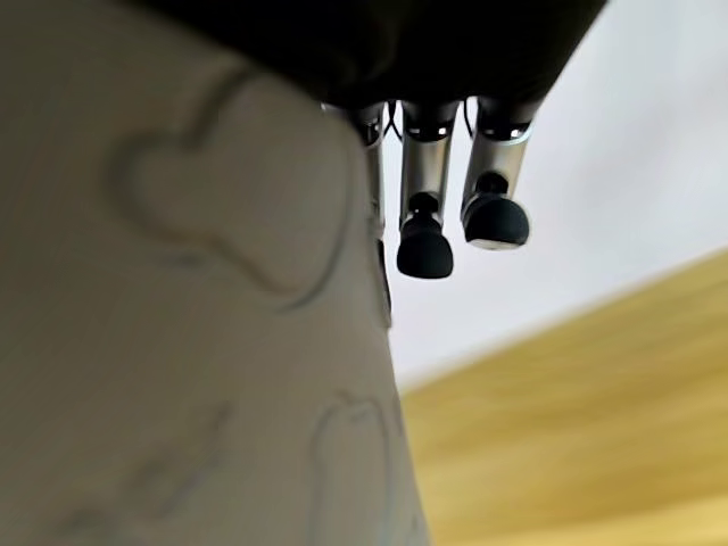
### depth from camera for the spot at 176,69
approximately 5.0 cm

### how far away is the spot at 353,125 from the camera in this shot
approximately 9.7 cm

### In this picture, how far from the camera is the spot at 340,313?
approximately 7.0 cm

